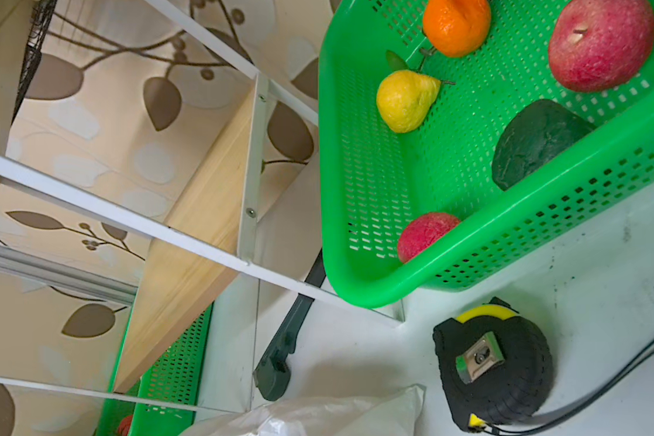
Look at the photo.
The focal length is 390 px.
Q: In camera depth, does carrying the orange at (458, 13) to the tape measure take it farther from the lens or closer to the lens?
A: closer
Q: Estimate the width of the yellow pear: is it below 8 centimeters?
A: Yes
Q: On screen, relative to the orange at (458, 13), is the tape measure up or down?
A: down
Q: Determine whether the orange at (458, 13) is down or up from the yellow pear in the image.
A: up
